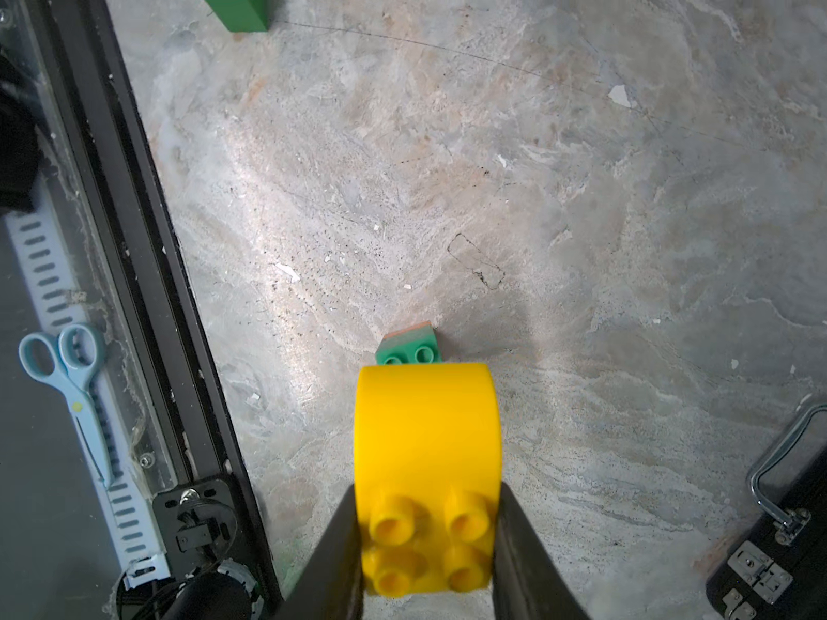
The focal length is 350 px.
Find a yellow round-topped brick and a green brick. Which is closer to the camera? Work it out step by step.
Yellow round-topped brick: at (427, 431), depth ≈ 7.7 cm
Green brick: at (251, 22), depth ≈ 27.7 cm
Compare the depths: 7.7 < 27.7
Closer: yellow round-topped brick
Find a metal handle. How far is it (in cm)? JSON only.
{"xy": [799, 517], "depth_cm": 30.2}
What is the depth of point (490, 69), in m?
0.295
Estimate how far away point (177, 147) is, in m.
0.293
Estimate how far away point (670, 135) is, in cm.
30.3
